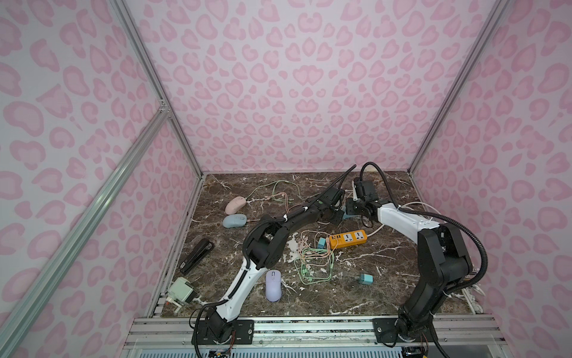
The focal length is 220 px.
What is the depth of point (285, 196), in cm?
110.3
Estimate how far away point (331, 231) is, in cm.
100.4
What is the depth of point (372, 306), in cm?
80.5
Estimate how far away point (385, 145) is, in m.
1.157
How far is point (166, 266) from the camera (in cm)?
95.7
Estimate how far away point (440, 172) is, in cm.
105.8
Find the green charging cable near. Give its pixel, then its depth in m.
(297, 265), 0.902 m
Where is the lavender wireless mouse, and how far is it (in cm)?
(273, 277), 84.3 cm
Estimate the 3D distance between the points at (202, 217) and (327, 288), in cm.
64.5
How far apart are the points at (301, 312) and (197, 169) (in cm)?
90.4
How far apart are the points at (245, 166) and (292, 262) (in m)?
0.613
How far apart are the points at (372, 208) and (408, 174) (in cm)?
68.2
